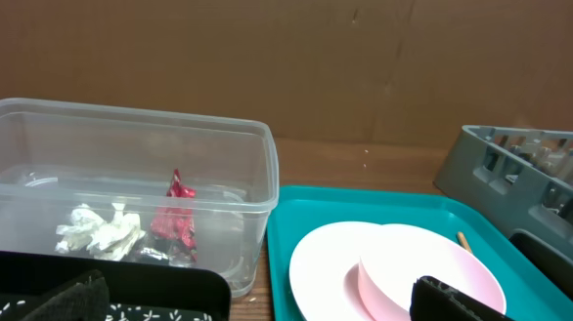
depth to the chopstick @ (x=461, y=234):
410 mm.
the chopstick @ (x=461, y=234) L-R distance from jaws:
Right 260 mm.
